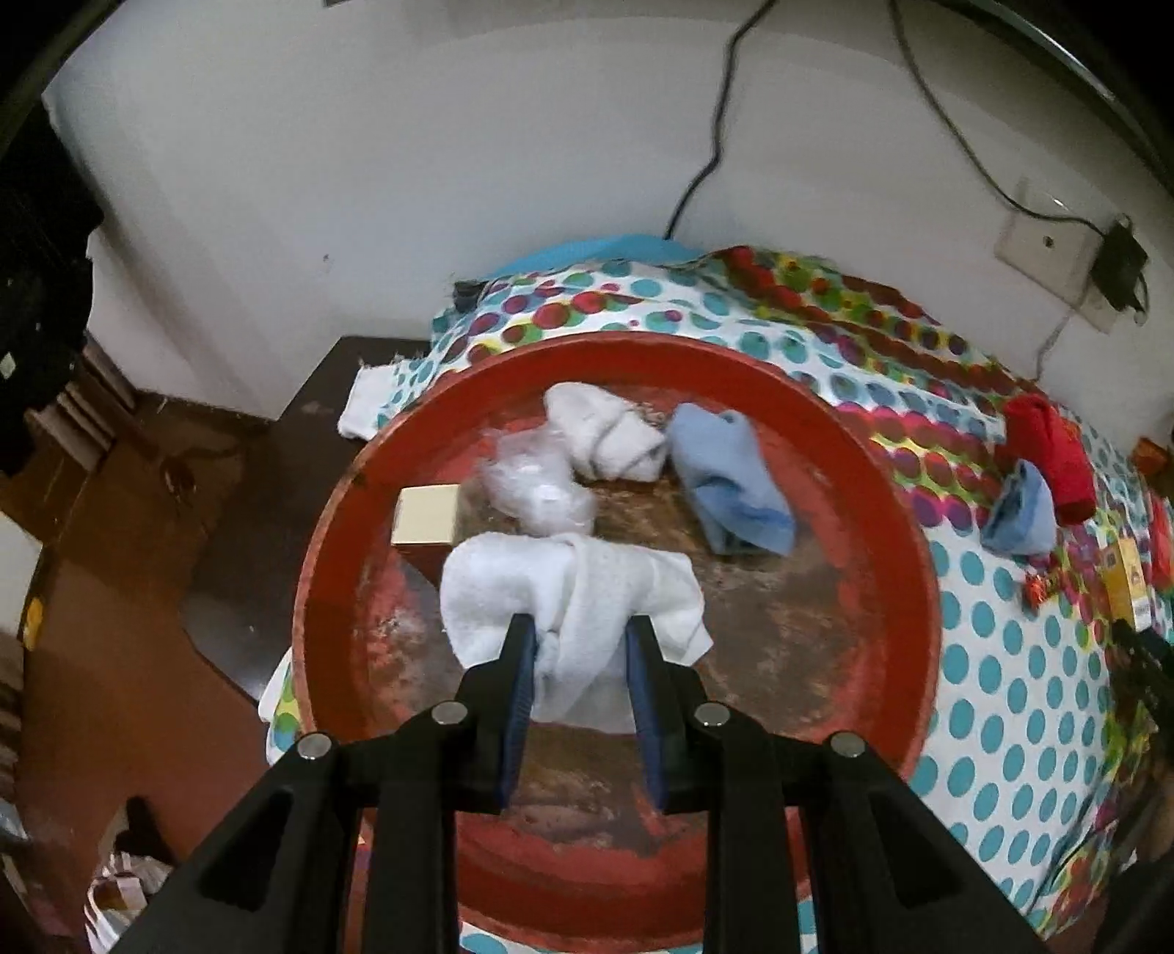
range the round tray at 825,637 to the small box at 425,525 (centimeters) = 20.3
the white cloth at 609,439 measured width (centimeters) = 5.4
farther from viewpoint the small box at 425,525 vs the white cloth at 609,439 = white cloth
